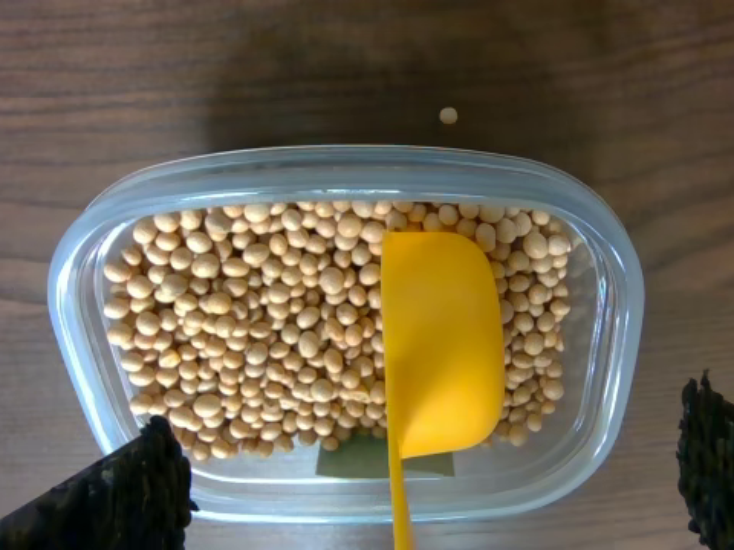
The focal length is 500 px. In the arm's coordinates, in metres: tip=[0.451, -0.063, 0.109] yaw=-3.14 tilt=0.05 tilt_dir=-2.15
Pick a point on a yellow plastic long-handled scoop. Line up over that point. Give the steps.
Yellow plastic long-handled scoop: at (442, 344)
Going straight down, the gripper lands at: (410, 350)
Error right in the picture ≈ 0.008 m
Error up in the picture ≈ 0.000 m
Picture right, in the arm's axes = (cos(yaw), sin(yaw)) = (cos(-3.14), sin(-3.14)) = (-1.000, -0.002)
Picture up, in the arm's axes = (-sin(yaw), cos(yaw)) = (0.002, -1.000)
Move = error right · picture right + error up · picture up = 0.008 · (-1.000, -0.002) + 0.000 · (0.002, -1.000) = (-0.008, 0.000) m
Goal = tip + move = (0.451, -0.063) + (-0.008, 0.000) = (0.443, -0.063) m
Distance to move = √((-0.008)² + 0.000²) = 0.008 m
Lined up already (within 0.02 m)? 0.008 < 0.02, so yes
